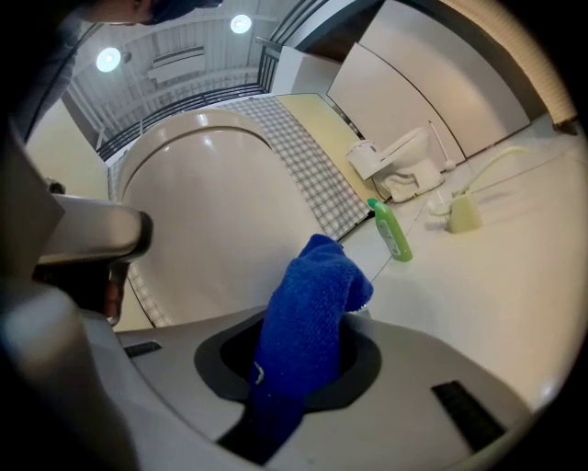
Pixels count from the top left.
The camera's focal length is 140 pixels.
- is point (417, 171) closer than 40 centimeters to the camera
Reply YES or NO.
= NO
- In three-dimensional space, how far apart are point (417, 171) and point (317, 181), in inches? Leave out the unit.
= 30.6
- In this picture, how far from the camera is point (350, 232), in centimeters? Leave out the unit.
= 110.5
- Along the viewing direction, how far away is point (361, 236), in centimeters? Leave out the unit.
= 90.9
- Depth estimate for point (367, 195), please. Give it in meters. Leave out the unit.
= 1.215
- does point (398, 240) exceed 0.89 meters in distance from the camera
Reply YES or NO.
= NO
